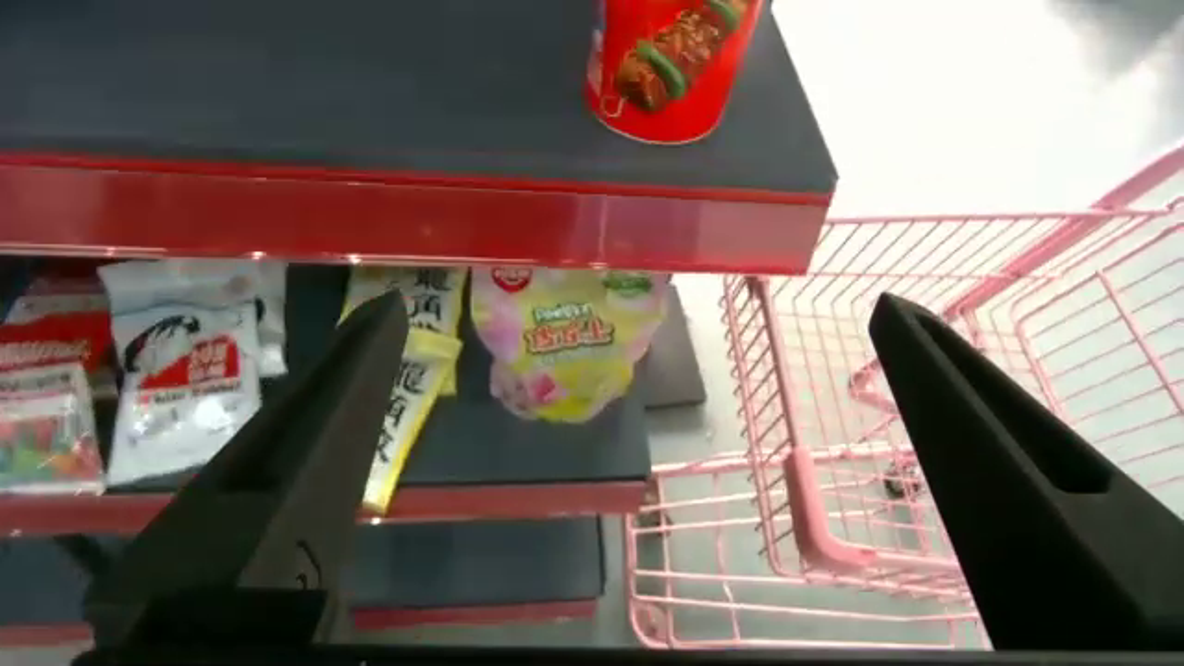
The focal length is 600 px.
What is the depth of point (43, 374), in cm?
55.9
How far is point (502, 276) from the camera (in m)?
0.527
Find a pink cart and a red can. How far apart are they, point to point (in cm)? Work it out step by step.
Pink cart: at (811, 511), depth ≈ 43.1 cm
Red can: at (670, 54), depth ≈ 23.4 cm
Offset across the image ≈ 26.8 cm
Depth offset = 43.1 − 23.4 = 19.7 cm
Total distance = √(offset across the image² + depth offset²) = √(26.8² + 19.7²) = 33.3 cm
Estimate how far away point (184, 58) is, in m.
0.258
